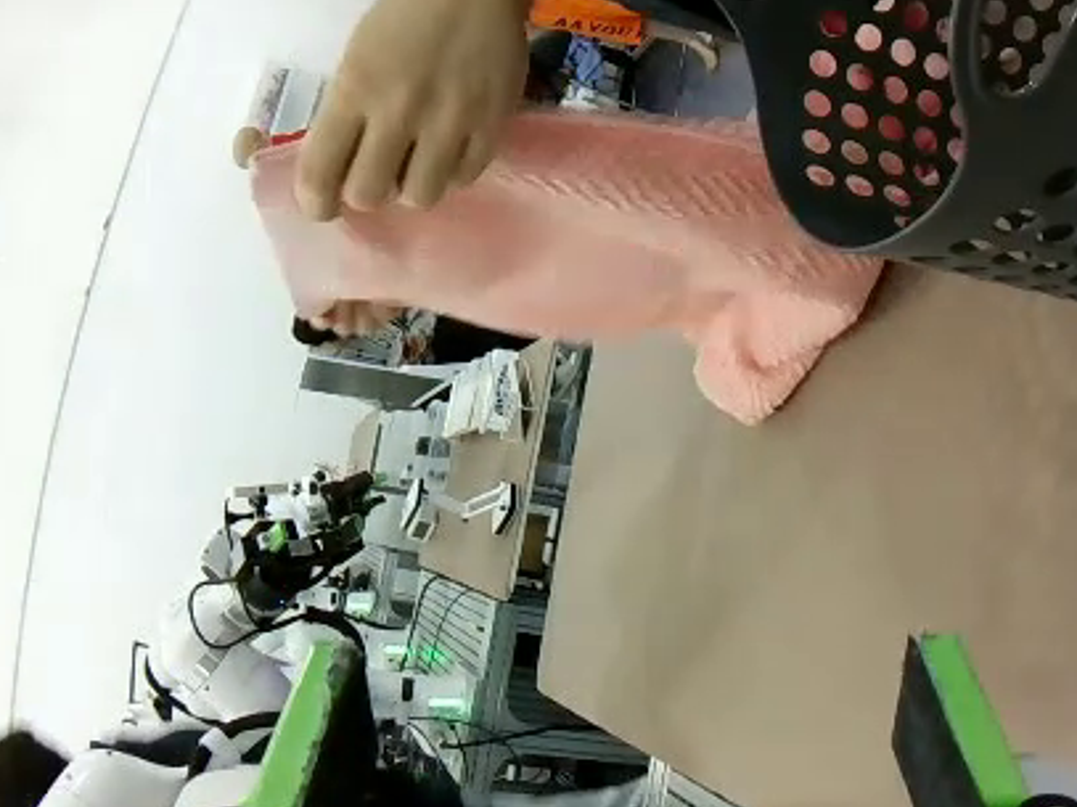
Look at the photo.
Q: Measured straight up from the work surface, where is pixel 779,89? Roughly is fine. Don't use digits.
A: twenty centimetres
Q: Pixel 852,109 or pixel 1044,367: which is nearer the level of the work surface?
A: pixel 1044,367
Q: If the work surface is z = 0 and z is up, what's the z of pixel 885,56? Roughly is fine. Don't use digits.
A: fifteen centimetres
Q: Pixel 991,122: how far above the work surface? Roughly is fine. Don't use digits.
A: twenty-one centimetres
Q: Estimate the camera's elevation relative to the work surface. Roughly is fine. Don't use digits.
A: thirty-eight centimetres
